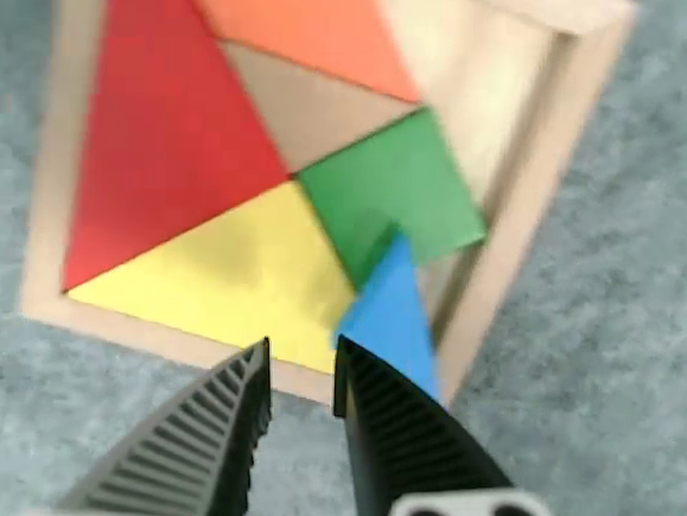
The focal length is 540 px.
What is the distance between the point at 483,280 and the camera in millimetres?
127

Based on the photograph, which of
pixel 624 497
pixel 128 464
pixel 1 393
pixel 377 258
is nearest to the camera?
pixel 128 464

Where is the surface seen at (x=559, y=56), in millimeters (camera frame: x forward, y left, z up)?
(110, -43, 40)

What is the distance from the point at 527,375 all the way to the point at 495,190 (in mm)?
59

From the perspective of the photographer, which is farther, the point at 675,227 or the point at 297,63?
the point at 675,227

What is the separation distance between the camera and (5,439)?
15.7 cm

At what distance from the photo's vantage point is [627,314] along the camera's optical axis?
0.144 m

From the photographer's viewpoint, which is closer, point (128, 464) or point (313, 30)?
point (128, 464)

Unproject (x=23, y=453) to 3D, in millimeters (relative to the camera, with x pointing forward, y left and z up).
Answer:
(159, 96, -59)

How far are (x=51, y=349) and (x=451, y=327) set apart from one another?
104mm

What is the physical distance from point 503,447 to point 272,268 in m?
0.095

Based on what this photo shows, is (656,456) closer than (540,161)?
No

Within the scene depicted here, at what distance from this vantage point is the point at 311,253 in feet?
0.407

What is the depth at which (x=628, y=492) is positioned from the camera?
0.589ft

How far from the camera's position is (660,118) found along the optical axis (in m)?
0.118

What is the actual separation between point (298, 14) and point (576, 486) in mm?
163

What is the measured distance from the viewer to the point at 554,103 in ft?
0.372

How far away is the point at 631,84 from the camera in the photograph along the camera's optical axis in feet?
0.373

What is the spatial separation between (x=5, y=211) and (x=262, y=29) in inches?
3.05

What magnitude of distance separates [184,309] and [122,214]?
27 mm

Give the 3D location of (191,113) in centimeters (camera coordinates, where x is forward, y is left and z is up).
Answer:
(10.6, 3.0, 2.9)

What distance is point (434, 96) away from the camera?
11.1 cm

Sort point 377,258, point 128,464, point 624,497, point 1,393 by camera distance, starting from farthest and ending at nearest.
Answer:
point 624,497 > point 1,393 > point 377,258 > point 128,464
